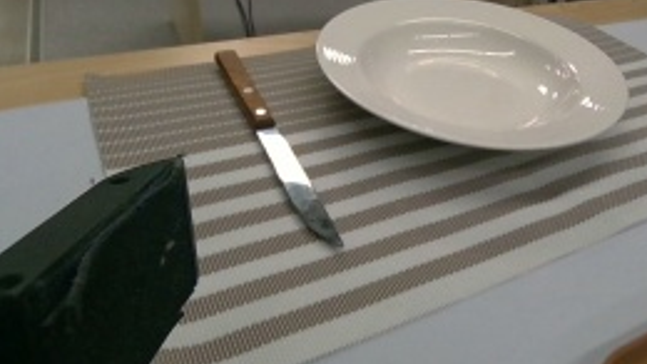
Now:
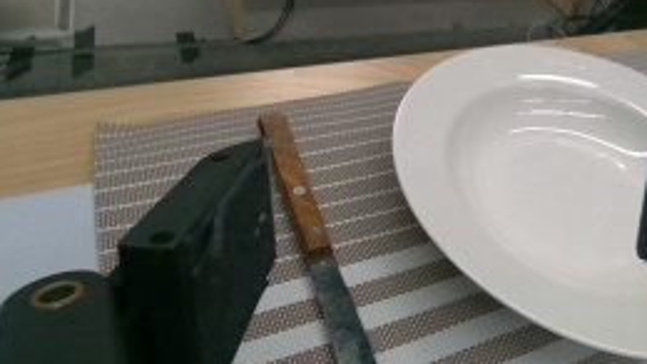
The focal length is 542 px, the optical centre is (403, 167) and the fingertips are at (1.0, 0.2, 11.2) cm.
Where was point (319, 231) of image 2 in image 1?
[263, 111]
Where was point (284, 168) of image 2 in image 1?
[236, 79]
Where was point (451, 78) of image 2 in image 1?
[362, 17]
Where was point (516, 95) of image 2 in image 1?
[417, 31]
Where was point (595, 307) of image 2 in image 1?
[480, 133]
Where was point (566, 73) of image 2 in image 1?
[458, 16]
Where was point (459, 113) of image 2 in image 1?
[371, 37]
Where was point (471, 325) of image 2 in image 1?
[383, 162]
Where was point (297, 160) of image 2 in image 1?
[246, 75]
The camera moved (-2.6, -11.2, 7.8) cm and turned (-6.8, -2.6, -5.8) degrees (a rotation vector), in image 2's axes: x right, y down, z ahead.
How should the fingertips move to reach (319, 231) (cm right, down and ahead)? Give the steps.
Match in image 1: (263, 111)
Lens distortion: small
With the camera's turn undone = (263, 111) rotated by (6.8, 2.6, 5.8) degrees = (296, 33)
Disparity in y = 33 - 231 = -198 px
Pixels from centre = 33 - 167 = -134 px
Depth = (focal length * move down - pixels from centre * move ahead) / disparity = (542 * (-11.2) - (-134) * 7.8) / (-198) = (-6070.4 - (-1045.2)) / (-198) = -5025.2 / (-198) = 25.4 cm
Right of the camera = (x - centre x) * depth / focal length = (319 - 403) * 25.4 / 542 = -3.9 cm
Down from the camera = (y - centre y) * depth / focal length = (231 - 167) * 25.4 / 542 = 3.0 cm
Offset = (right, down, depth) - fingertips = (-3.9, 3.0, 25.4) - (1.0, 0.2, 11.2) = (-4.9, 2.8, 14.2) cm
Would closing now pinch that exact spot? no
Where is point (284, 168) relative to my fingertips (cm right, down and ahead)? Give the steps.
Match in image 1: (236, 79)
Lens distortion: small
With the camera's turn undone = (236, 79) rotated by (6.8, 2.6, 5.8) degrees = (271, -3)
Disparity in y = -3 - 168 = -171 px
Pixels from centre = -3 - 167 = -170 px
Depth = (focal length * move down - pixels from centre * move ahead) / disparity = (542 * (-11.2) - (-170) * 7.8) / (-171) = (-6070.4 - (-1326)) / (-171) = -4744.4 / (-171) = 27.7 cm
Right of the camera = (x - centre x) * depth / focal length = (284 - 403) * 27.7 / 542 = -6.1 cm
Down from the camera = (y - centre y) * depth / focal length = (168 - 167) * 27.7 / 542 = 0.1 cm
Offset = (right, down, depth) - fingertips = (-6.1, 0.1, 27.7) - (1.0, 0.2, 11.2) = (-7.1, -0.1, 16.5) cm
Would closing now pinch that exact spot? no
